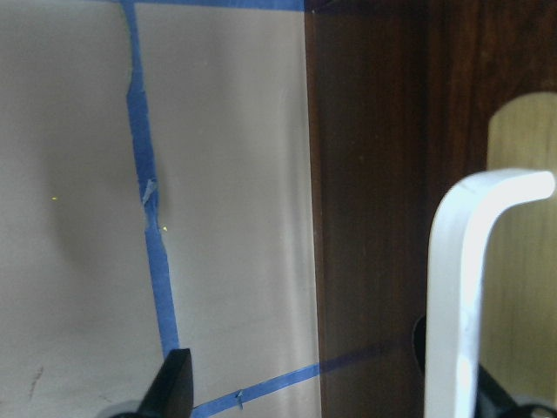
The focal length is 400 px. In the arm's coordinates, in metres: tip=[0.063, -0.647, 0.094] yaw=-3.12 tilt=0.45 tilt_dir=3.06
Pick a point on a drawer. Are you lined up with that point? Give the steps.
Drawer: at (366, 218)
Spot straight below the gripper: (232, 282)
Gap right in the picture ~ 0.055 m
Gap up in the picture ~ 0.045 m
Picture right, in the arm's axes = (cos(yaw), sin(yaw)) = (cos(-3.12), sin(-3.12)) = (-1.000, -0.022)
Picture up, in the arm's axes = (-sin(yaw), cos(yaw)) = (0.022, -1.000)
Move = gap right * picture right + gap up * picture up = 0.055 * (-1.000, -0.022) + 0.045 * (0.022, -1.000) = (-0.054, -0.046) m
Target = tip + move = (0.063, -0.647) + (-0.054, -0.046) = (0.009, -0.693) m
Length of the move = sqrt((-0.054)**2 + (-0.046)**2) = 0.071 m
Lined up (within 0.02 m)? 0.071 >= 0.02, so no
